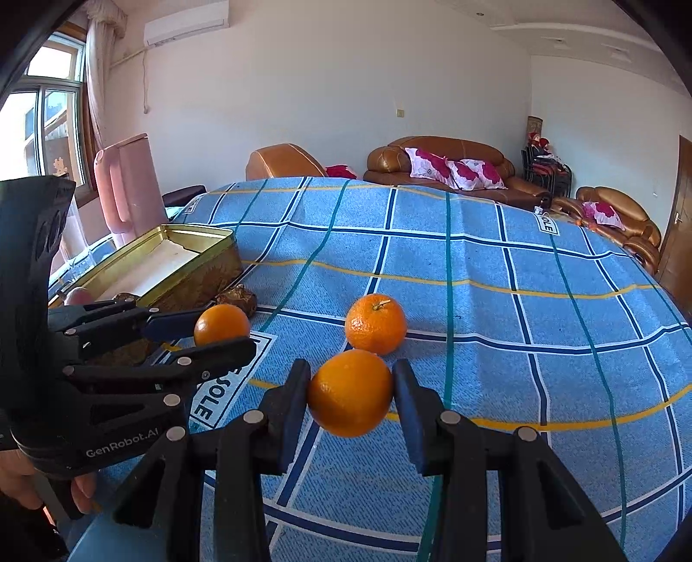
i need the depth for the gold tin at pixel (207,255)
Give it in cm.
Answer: 24.4 cm
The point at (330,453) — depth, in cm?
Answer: 13.4 cm
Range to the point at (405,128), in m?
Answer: 2.410 m
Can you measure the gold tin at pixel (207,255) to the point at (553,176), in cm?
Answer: 387.4 cm
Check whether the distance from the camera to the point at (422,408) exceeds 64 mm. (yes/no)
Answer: Yes
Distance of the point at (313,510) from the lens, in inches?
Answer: 4.1 in
